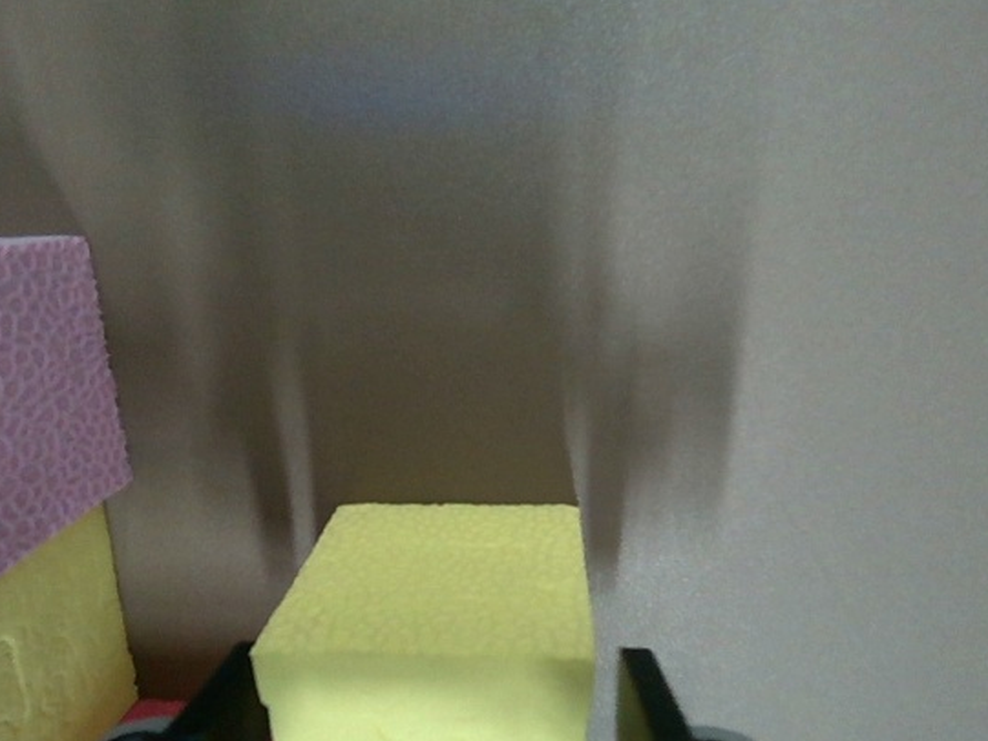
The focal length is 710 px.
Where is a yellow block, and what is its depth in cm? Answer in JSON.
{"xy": [424, 652], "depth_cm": 11.1}
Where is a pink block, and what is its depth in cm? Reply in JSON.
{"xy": [11, 433], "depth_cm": 13.5}
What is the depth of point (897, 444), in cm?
16.0
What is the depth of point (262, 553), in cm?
18.0
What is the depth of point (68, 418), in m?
0.152
